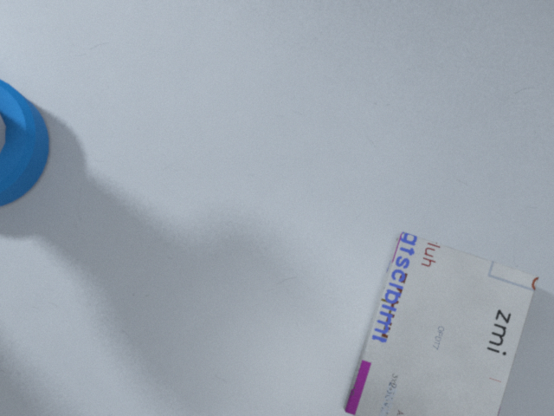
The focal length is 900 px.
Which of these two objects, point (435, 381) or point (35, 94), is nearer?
point (435, 381)

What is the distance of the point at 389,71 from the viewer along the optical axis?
21.52 inches

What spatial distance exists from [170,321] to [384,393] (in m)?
0.133

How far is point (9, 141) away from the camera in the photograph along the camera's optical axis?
0.512m

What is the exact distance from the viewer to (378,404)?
0.483 m

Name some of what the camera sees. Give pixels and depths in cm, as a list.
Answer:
- box (441,334): 48.7 cm

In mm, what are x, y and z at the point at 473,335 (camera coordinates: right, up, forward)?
(108, -70, 486)

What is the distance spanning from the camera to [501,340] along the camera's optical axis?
48.6cm

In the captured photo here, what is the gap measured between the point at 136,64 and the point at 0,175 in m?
0.107

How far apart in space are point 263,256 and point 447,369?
0.415 feet

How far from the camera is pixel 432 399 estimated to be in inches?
18.99

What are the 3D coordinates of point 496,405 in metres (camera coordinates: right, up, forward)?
(0.119, -0.106, 0.481)

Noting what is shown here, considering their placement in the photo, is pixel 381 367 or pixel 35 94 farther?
pixel 35 94

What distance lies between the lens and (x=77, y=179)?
0.544 metres

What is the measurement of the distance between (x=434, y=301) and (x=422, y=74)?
5.65 inches

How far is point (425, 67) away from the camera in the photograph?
1.792ft

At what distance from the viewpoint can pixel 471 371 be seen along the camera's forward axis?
0.484 meters

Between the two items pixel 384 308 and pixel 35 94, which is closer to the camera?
pixel 384 308
